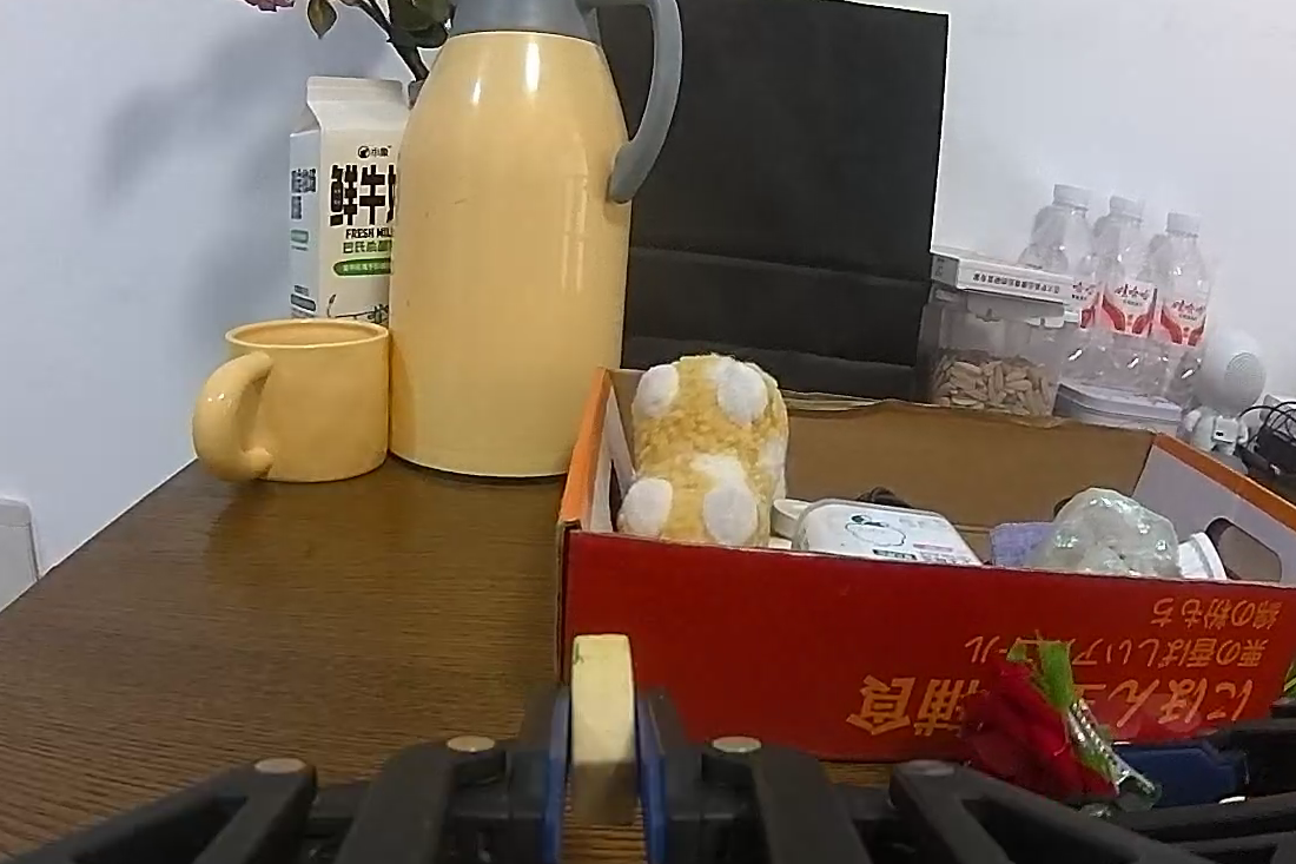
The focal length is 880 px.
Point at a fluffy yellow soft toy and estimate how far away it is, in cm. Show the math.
Location: (705, 416)
Opposite edges: (632, 439), (784, 459)
Apparent span = sqrt((784 - 632)^2 + (459 - 439)^2) = 153 px
Physical span: about 5.8 cm
Depth = focal length * physical span / apparent span = 880 * 5.8 / 153 = 33.4 cm
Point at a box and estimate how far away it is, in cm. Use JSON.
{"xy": [822, 655], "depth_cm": 24.1}
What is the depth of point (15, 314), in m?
0.723
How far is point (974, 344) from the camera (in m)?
0.601
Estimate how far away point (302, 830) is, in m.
0.083
